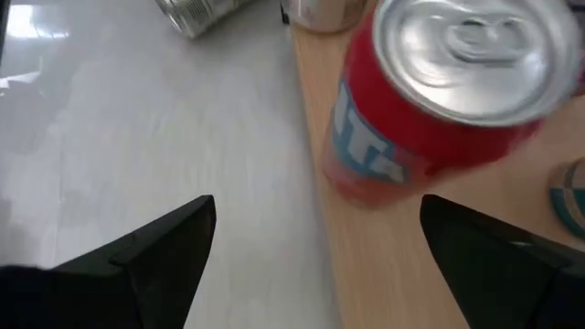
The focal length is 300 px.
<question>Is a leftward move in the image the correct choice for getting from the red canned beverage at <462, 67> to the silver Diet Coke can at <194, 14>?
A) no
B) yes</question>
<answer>B)</answer>
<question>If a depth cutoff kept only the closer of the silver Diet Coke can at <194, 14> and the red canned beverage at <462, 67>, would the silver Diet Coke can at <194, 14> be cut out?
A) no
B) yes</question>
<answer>B)</answer>
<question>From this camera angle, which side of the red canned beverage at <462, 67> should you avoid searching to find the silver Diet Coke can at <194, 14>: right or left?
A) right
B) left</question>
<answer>A)</answer>
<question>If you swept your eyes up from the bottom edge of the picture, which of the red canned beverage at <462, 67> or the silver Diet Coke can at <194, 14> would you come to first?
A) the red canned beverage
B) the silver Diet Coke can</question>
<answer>A)</answer>
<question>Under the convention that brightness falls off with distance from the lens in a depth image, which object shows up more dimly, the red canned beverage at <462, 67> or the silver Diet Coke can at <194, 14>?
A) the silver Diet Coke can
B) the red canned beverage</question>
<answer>A)</answer>
